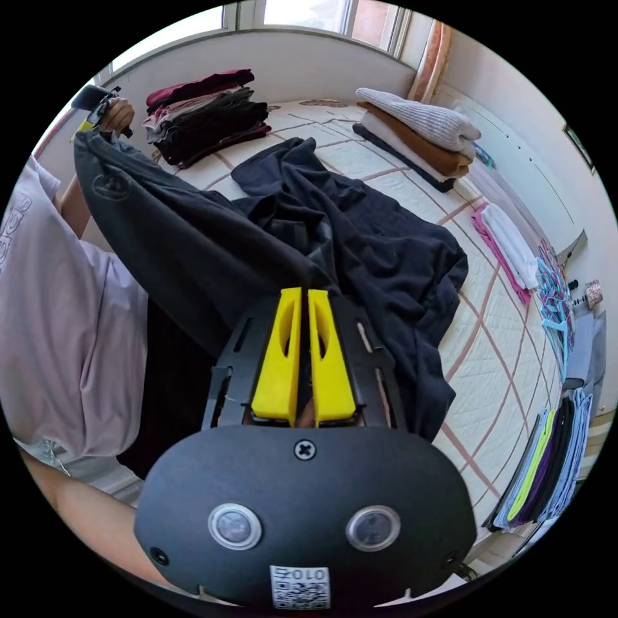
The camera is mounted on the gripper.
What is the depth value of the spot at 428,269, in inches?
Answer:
9.2 in.
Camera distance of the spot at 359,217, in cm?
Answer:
26.8 cm.
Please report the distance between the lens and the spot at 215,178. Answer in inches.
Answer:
11.4 in.
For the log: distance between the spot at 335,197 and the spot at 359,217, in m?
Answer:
0.057 m.
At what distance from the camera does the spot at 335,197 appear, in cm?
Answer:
27.5 cm.
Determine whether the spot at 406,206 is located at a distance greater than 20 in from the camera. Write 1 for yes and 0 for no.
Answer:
0
